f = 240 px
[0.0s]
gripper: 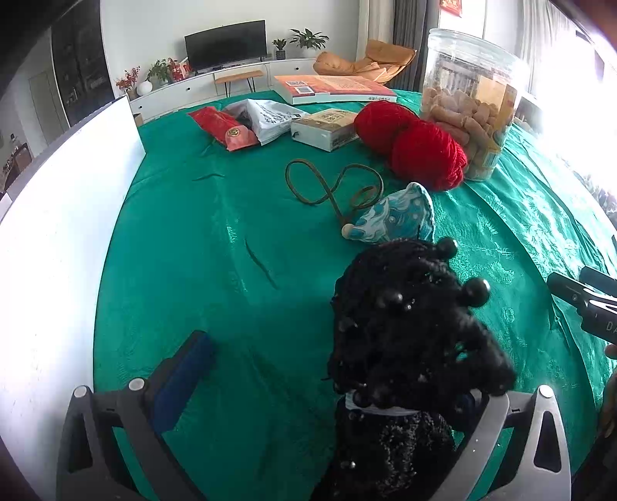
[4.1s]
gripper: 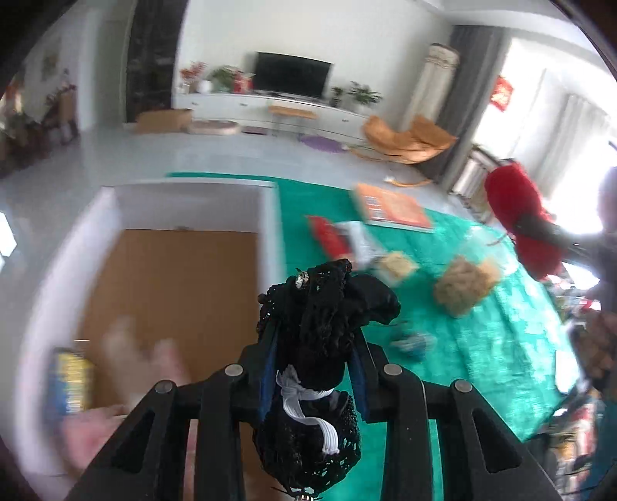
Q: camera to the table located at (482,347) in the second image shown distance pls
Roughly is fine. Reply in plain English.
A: Somewhere near 391 mm.
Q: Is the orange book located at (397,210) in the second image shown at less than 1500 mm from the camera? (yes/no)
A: Yes
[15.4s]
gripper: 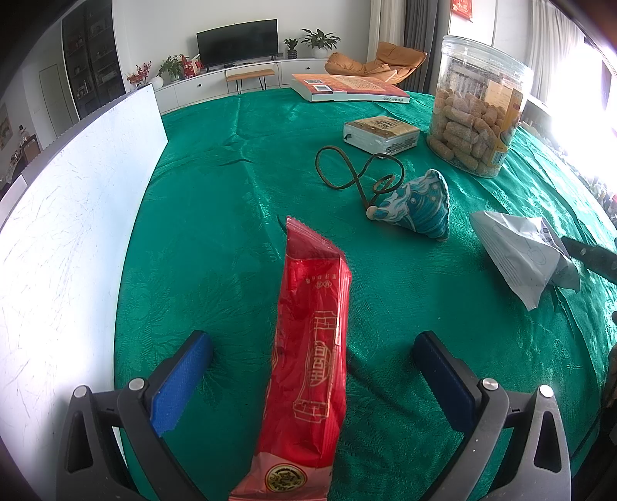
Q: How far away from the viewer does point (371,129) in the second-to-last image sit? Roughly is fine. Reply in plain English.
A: 2116 mm.
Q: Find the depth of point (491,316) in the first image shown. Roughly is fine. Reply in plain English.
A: Approximately 130 mm.
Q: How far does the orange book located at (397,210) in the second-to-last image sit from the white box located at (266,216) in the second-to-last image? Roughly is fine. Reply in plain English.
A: Approximately 418 mm.
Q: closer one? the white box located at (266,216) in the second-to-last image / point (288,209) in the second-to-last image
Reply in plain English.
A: Pretty sure it's the white box located at (266,216) in the second-to-last image.
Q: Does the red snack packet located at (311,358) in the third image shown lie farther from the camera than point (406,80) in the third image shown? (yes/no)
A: No
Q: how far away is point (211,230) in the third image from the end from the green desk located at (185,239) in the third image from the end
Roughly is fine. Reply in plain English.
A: I'd say 23 mm.
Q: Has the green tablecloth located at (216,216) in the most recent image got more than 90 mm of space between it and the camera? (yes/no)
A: Yes
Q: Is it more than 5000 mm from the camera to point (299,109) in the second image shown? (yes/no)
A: No
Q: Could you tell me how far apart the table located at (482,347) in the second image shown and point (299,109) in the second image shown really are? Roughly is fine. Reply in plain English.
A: Best guess: 2994 mm.
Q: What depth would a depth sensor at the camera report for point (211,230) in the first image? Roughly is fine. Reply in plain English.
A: Looks like 173 mm.
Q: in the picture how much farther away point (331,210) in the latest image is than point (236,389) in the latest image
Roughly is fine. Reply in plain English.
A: Roughly 77 mm.
